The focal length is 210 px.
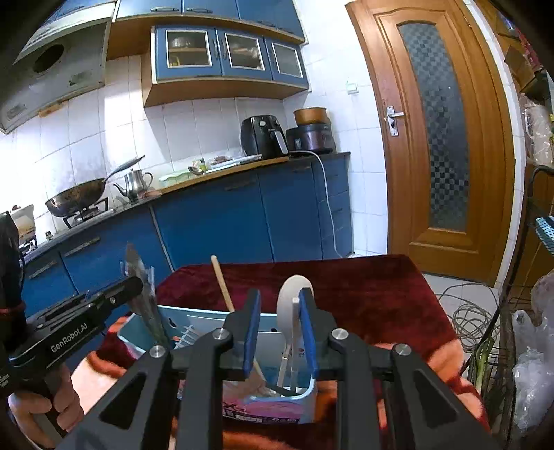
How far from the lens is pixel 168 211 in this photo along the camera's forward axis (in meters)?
0.661

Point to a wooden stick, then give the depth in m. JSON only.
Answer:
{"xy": [223, 283], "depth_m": 0.171}

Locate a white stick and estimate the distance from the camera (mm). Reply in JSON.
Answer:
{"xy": [294, 332], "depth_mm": 143}

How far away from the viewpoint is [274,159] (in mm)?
895

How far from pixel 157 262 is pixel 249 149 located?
81.1cm

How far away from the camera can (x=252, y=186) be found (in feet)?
2.896

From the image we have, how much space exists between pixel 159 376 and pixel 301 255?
113.5 centimetres

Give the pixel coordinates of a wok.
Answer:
[76, 197]

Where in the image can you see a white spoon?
(289,305)

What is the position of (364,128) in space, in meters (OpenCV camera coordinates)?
(0.560, -0.724, 1.154)

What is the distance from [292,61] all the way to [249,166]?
1.039m

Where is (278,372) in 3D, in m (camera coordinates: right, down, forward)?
(0.001, 0.138, 0.192)

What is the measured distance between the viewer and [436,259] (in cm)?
105.1

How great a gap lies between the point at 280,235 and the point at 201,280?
643 mm

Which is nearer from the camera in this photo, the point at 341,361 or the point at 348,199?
the point at 341,361

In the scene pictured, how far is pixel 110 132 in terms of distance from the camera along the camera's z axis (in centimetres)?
76.8

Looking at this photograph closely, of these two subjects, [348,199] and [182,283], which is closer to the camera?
[182,283]

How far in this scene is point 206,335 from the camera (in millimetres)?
78

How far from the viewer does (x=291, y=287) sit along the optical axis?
0.155 m

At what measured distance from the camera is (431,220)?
102.0 centimetres

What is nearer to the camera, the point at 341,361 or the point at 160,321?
the point at 341,361
